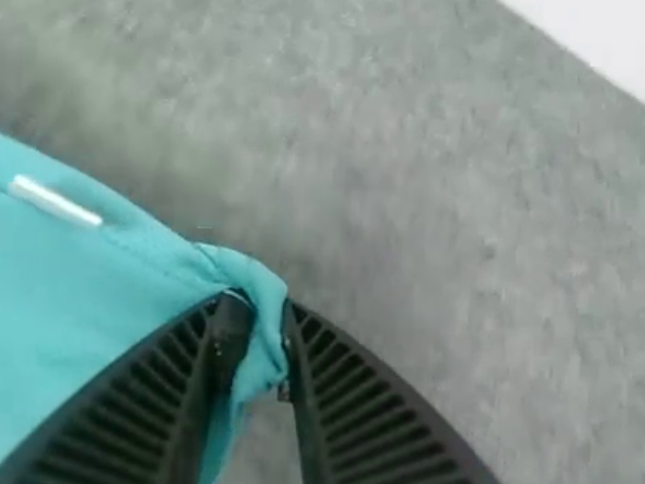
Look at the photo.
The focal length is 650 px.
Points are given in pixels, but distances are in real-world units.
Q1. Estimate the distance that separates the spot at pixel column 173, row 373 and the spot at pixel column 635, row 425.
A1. Looks like 287 mm.

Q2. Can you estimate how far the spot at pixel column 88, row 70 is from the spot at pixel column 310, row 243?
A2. Straight line: 110 mm.

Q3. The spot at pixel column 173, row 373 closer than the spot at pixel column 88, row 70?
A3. yes

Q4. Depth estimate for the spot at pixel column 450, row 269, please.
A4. Looks like 298 mm.

